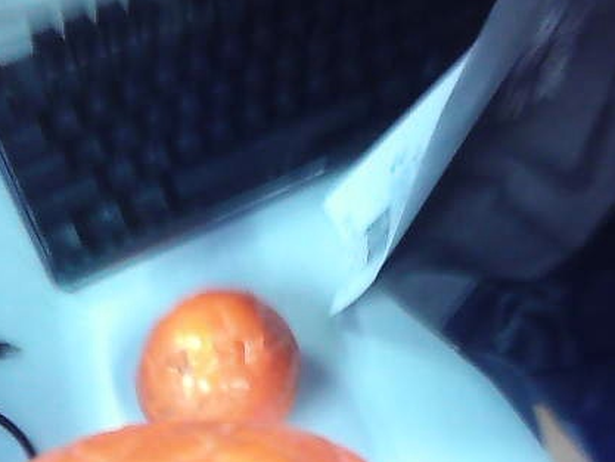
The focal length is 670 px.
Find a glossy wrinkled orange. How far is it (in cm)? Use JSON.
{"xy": [221, 354], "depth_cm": 28.5}
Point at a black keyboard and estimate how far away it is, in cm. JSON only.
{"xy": [151, 117], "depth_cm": 35.9}
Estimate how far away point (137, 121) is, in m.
0.359
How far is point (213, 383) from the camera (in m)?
0.283
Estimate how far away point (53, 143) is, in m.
0.356
